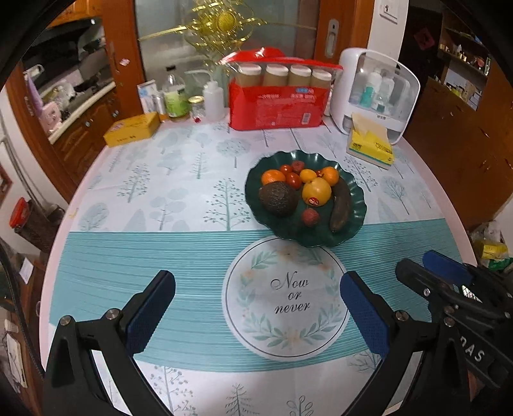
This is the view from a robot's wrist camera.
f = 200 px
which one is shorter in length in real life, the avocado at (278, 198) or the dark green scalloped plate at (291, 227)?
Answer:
the avocado
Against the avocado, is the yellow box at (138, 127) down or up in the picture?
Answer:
up
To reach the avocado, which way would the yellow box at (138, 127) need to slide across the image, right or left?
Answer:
right
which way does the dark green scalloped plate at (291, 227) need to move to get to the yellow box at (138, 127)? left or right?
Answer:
left
